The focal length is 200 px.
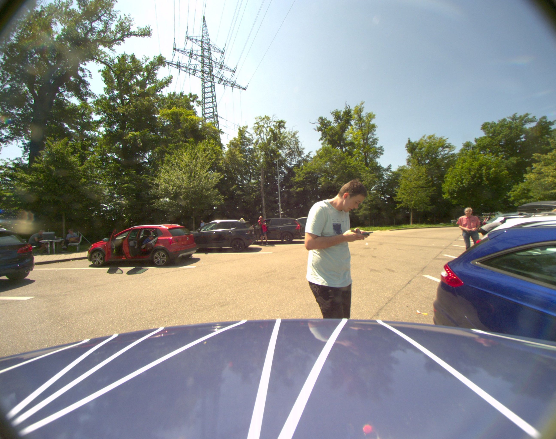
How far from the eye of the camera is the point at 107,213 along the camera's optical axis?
1832 centimetres

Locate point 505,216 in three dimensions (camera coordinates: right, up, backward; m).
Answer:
(11.95, 0.29, -10.29)

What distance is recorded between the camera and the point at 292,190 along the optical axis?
26.0 meters

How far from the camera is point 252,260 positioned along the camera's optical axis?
823 centimetres

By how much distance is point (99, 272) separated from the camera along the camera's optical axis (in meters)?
6.85

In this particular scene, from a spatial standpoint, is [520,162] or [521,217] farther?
[520,162]

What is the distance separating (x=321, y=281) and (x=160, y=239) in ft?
23.0

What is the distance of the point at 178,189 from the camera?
55.7ft

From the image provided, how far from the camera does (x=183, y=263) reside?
25.8 ft

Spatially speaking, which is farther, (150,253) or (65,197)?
(65,197)

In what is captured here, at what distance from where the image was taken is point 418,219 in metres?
36.0

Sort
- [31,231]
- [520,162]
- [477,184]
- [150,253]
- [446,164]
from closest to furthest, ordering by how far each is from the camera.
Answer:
[150,253] < [31,231] < [477,184] < [446,164] < [520,162]

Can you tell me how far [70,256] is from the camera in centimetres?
963

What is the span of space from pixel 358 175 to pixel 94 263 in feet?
94.5

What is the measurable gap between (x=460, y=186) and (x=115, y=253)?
3423 cm

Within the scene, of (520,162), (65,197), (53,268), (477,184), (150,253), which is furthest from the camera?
(520,162)

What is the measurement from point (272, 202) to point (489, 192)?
2705 centimetres

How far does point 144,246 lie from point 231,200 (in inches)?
647

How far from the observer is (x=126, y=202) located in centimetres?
2044

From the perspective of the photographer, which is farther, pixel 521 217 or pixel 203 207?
pixel 203 207

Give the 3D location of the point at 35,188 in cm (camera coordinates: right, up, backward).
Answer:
(-1431, 196, -1145)

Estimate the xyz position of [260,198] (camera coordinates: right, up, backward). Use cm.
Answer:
(-254, 322, -2743)

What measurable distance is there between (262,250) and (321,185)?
2338 centimetres
